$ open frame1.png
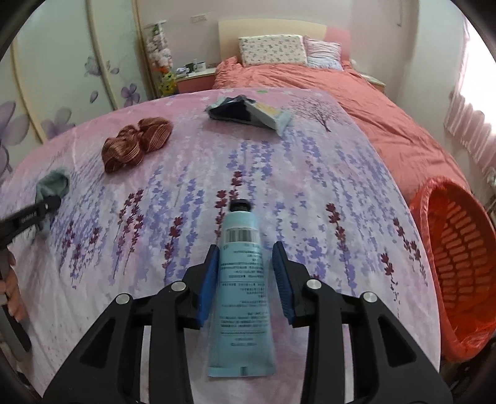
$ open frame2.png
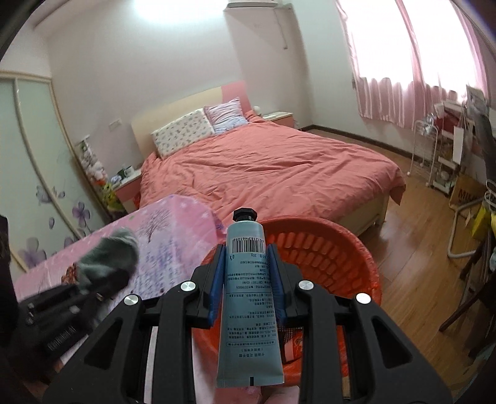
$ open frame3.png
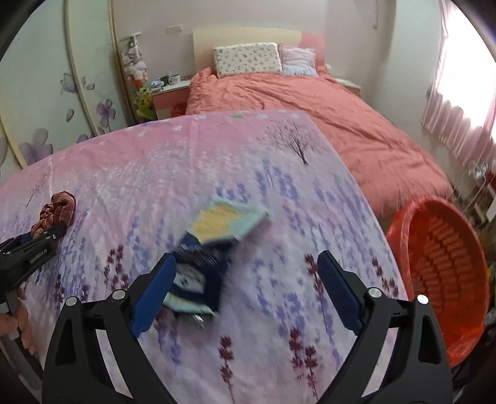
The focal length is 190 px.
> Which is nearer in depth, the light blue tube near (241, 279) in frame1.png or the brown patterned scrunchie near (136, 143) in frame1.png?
The light blue tube.
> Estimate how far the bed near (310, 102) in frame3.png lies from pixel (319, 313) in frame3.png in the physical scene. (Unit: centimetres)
129.1 centimetres.
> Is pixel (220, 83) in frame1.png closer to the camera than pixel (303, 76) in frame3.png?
Yes.
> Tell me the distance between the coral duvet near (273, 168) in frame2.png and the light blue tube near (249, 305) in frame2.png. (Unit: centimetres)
103.2 centimetres.
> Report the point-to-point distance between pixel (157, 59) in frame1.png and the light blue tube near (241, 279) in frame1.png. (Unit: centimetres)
226.7 centimetres.
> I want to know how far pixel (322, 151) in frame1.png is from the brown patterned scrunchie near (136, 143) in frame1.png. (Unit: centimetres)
21.5 centimetres.
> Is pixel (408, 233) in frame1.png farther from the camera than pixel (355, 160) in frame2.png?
No.
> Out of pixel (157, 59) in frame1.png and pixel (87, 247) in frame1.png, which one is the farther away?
Pixel (157, 59) in frame1.png.
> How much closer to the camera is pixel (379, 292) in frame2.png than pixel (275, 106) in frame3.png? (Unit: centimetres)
85.0 centimetres.
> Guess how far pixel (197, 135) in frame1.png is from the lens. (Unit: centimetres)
23.3 centimetres.
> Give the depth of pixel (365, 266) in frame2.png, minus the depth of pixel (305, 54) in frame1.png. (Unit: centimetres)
-125.3 centimetres.
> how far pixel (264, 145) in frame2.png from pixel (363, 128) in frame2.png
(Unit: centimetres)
163.5 centimetres.
